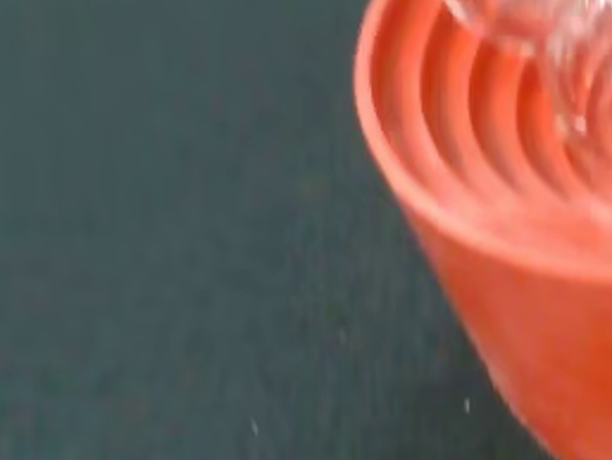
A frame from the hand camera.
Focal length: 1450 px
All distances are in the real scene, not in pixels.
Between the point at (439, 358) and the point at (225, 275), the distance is 4 cm.
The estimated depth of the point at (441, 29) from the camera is 19 cm.
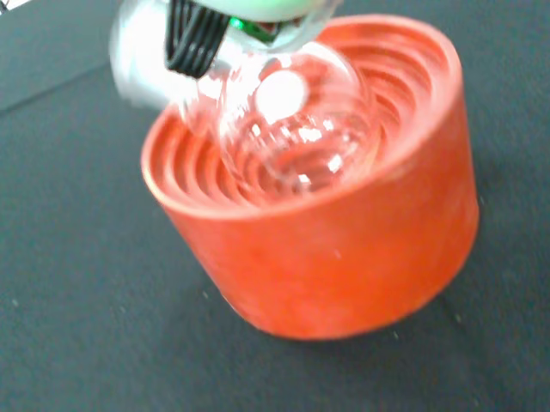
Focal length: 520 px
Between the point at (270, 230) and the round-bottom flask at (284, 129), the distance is 4 cm.
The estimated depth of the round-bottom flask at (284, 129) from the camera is 15 cm.
